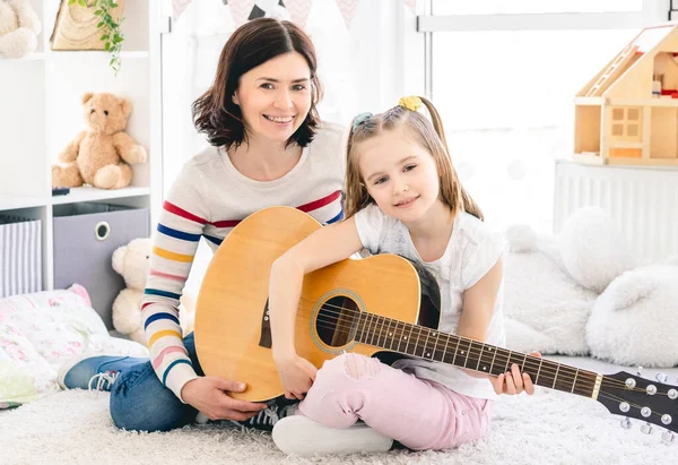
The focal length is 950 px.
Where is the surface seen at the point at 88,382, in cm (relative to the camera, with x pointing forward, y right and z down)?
(215, -57, 34)

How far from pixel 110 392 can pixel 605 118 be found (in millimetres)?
1421

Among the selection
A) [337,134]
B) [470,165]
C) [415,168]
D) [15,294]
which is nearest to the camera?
[415,168]

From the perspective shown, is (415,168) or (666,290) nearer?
(415,168)

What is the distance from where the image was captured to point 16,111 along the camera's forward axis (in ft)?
8.25

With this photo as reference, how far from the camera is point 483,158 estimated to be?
2932 millimetres

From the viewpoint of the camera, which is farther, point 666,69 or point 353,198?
point 666,69

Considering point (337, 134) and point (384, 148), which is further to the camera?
point (337, 134)

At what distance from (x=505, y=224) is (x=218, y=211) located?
3.74ft

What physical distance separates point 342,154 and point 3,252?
993mm

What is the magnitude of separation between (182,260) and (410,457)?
628mm

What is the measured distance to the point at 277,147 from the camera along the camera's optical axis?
1929 mm

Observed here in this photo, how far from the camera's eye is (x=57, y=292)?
8.19 feet

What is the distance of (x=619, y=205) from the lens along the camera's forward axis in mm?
2500

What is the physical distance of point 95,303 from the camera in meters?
2.67

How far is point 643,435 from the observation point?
70.1 inches

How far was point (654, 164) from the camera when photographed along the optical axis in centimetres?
244

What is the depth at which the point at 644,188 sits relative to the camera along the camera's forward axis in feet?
8.00

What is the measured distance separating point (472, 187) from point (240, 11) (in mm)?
902

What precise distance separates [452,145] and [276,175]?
117 centimetres

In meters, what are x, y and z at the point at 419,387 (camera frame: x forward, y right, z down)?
(1.66, 0.14, 0.27)

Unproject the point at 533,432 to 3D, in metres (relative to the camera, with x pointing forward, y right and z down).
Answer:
(1.80, 0.37, 0.38)

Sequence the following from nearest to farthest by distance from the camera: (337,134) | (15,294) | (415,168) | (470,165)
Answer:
1. (415,168)
2. (337,134)
3. (15,294)
4. (470,165)
